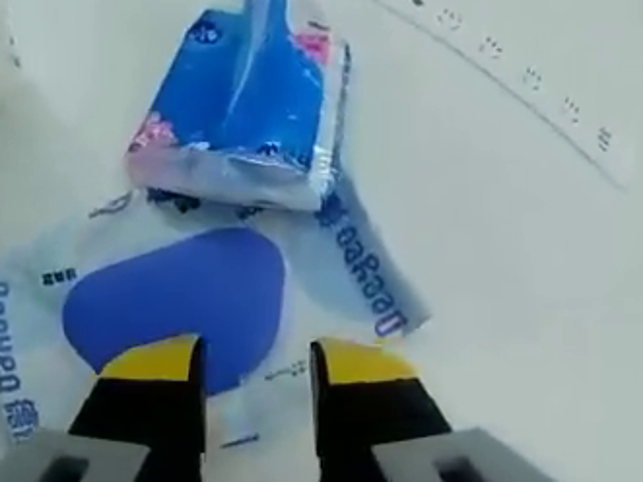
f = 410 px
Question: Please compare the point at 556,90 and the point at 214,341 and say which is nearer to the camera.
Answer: The point at 214,341

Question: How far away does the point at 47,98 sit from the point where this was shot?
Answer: 0.210 metres

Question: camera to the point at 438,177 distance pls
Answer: 0.239 metres

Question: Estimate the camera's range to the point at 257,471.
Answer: 0.173 metres

